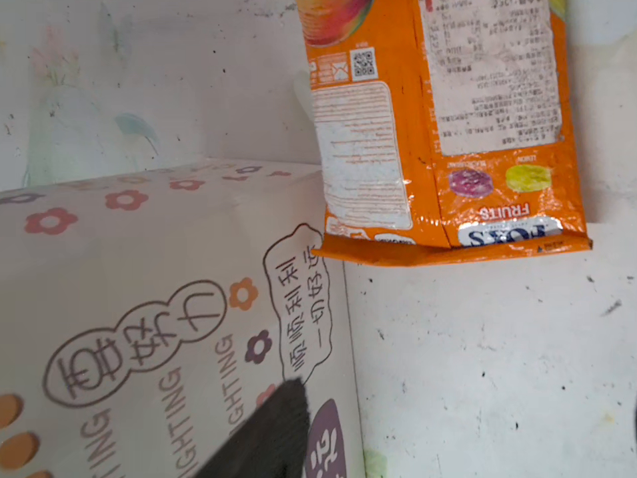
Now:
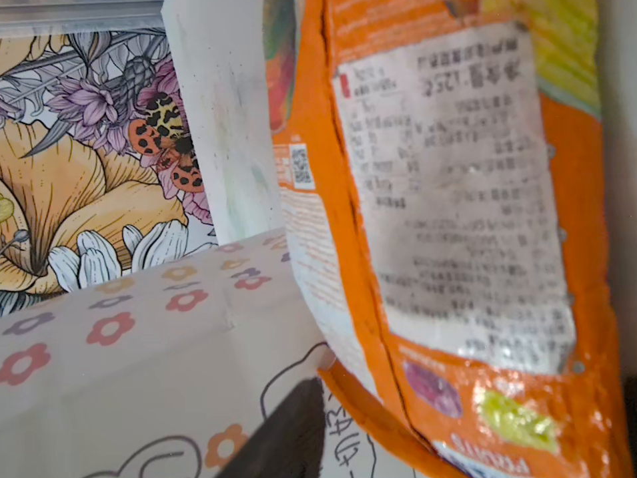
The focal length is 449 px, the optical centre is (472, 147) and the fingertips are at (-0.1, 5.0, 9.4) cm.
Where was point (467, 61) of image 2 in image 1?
out of view
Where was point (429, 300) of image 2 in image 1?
[480, 122]
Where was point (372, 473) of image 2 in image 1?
[330, 332]
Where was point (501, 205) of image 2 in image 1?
[530, 60]
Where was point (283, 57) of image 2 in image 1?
out of view
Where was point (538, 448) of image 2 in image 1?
[539, 189]
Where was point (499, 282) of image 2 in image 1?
[527, 100]
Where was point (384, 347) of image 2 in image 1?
[431, 171]
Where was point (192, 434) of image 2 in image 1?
[217, 281]
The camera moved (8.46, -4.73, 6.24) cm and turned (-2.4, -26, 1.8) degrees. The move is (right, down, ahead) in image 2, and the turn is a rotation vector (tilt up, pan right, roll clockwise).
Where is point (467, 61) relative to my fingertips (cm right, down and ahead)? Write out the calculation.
Match in image 1: out of view, so can't triangulate
Depth ≈ 7.8 cm
Right of the camera = (x - centre x) × depth / focal length = (467 - 472) × 7.8 / 449 = -0.1 cm
Down from the camera = (y - centre y) × depth / focal length = (61 - 147) × 7.8 / 449 = -1.5 cm
From the fingertips = (right, down, depth) - fingertips = (-0.1, -1.5, 7.8) - (-0.1, 5.0, 9.4) = (0.0, -6.5, -1.6) cm
Between the fingers? no
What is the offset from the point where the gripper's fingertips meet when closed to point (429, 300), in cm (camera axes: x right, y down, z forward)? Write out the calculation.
Match in image 1: (480, 122)
Lens distortion: small
With the camera's turn undone = (480, 122) rotated by (2.4, 26, -1.8) degrees = (700, 95)
Disparity in x = 700 - 429 = 271 px
Pixels from centre = 700 - 472 = 228 px
Depth = (focal length × move right - pixels from centre × move ahead) / disparity = (449 × 8.46 - 228 × 6.24) / 271 = (3798.54 - 1422.72) / 271 = 2375.82 / 271 = 8.8 cm
Right of the camera ≈ -0.8 cm
Down from the camera ≈ 2.8 cm
From the fingertips = (right, down, depth) - fingertips = (-0.8, 2.8, 8.8) - (-0.1, 5.0, 9.4) = (-0.7, -2.2, -0.6) cm
Between the fingers? no
